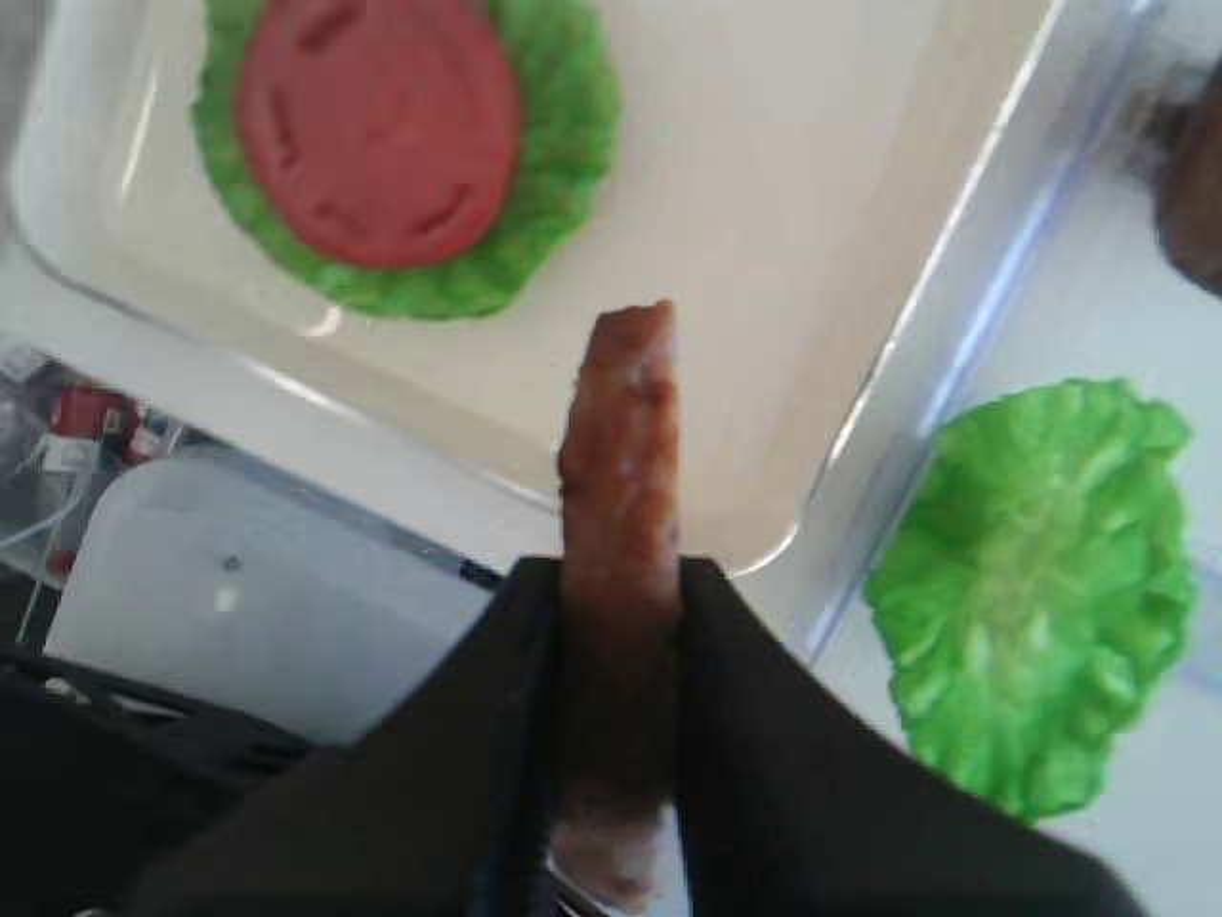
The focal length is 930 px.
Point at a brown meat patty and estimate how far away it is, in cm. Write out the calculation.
Pixel: (621, 461)
Edge pixels: (563, 605), (680, 607)
Apparent span = √((680 − 563)² + (607 − 605)²) = 117 px
True span ≈ 1.3 cm
Distance from the camera = focal length × true span ÷ apparent span = 930 × 1.3 ÷ 117 = 10.3 cm
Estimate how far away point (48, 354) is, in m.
0.32
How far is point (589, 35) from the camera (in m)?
0.25
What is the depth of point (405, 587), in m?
0.56
